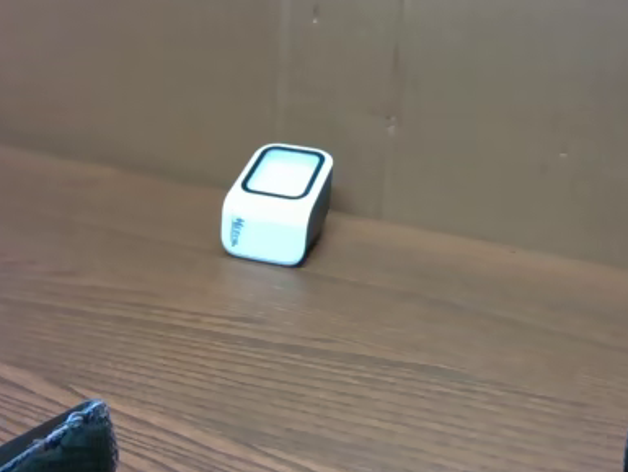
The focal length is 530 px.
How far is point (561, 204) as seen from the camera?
57.1cm

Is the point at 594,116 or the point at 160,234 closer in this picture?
the point at 594,116

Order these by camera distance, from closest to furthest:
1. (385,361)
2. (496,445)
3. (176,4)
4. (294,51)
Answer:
(496,445), (385,361), (294,51), (176,4)

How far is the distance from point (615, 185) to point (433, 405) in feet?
1.14

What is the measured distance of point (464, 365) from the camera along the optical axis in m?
0.41

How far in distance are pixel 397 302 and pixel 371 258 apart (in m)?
0.09

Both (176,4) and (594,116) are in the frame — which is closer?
(594,116)

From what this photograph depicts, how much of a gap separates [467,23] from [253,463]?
467 mm

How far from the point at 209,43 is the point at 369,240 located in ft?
1.05

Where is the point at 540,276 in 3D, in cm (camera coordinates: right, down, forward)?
(24.1, 4.3, 54.0)

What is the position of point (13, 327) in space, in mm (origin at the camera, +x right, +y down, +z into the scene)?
(-233, 72, 437)

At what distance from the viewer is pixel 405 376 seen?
0.39 meters

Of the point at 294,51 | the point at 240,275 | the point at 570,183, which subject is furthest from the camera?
the point at 294,51

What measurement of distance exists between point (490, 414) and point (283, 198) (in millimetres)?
283

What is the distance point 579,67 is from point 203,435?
486 millimetres

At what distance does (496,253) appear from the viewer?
586mm

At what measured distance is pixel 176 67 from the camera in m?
0.71

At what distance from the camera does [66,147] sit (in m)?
0.85

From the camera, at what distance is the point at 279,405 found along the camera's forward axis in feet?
1.19

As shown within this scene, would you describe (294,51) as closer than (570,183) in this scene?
No

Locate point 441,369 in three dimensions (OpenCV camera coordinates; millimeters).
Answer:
(99, 103, 401)

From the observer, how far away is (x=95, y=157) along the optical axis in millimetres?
828

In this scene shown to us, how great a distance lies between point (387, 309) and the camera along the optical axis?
476 millimetres
